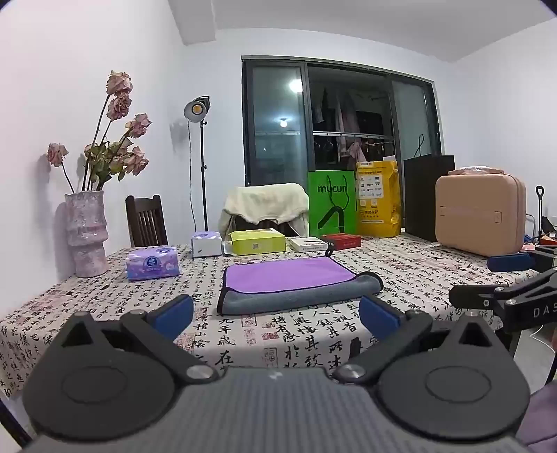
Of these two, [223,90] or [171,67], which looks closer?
[171,67]

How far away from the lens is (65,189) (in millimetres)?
589

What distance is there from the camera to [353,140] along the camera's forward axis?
3.361 metres

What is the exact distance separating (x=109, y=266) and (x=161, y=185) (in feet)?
3.403

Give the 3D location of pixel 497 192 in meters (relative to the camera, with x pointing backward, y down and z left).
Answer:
(-0.490, -0.105, -0.577)

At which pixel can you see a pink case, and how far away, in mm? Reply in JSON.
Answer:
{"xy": [480, 214], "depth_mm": 559}

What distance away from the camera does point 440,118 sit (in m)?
2.548

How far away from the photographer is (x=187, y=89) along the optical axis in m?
2.127

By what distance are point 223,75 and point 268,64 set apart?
1.598 ft

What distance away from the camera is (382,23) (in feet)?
7.285

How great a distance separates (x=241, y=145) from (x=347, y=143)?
5.801 ft

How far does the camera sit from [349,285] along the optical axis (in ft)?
1.487

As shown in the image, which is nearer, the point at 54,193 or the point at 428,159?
the point at 54,193

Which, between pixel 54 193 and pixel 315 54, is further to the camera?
pixel 315 54

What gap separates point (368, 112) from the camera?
3.195 meters

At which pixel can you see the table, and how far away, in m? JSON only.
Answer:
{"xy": [295, 345], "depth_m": 0.320}

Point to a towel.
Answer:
[295, 284]

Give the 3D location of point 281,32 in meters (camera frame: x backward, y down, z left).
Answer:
(-2.167, -2.112, -0.052)

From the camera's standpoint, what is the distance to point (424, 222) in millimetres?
894

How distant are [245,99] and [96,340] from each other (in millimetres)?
2627

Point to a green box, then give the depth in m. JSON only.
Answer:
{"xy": [257, 242], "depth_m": 0.827}
